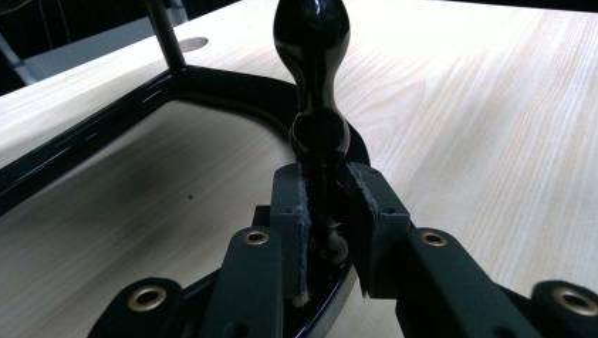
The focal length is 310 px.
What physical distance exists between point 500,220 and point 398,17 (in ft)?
0.997

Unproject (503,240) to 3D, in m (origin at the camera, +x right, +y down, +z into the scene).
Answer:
(0.096, 0.034, 0.144)

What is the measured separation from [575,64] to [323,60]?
283mm

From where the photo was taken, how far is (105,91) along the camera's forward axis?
30.9 cm

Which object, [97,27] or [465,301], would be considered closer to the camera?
[465,301]

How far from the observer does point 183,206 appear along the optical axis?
0.182 meters

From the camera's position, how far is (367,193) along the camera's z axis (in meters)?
0.083

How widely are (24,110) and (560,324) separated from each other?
1.330 feet

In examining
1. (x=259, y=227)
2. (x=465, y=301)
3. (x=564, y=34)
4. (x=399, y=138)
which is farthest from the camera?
(x=564, y=34)

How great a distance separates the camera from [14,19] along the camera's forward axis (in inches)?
48.68

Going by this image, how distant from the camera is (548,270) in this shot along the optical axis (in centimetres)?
13.2

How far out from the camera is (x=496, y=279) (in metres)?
0.132

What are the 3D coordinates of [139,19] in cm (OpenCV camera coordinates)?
(-80.7, -76.1, 155.2)

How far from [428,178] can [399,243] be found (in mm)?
114

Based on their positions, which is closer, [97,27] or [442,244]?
[442,244]

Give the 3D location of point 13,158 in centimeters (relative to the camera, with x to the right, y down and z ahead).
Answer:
(-22.3, -0.8, 23.8)

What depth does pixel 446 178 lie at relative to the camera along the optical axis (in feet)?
0.577

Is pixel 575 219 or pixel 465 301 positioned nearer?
pixel 465 301

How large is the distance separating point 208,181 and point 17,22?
163.4 cm

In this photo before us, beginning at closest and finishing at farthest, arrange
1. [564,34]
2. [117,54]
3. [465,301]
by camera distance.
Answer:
[465,301], [564,34], [117,54]

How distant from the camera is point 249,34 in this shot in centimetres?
38.3

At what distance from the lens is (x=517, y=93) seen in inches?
9.02

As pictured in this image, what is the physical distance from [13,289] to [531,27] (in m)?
0.455
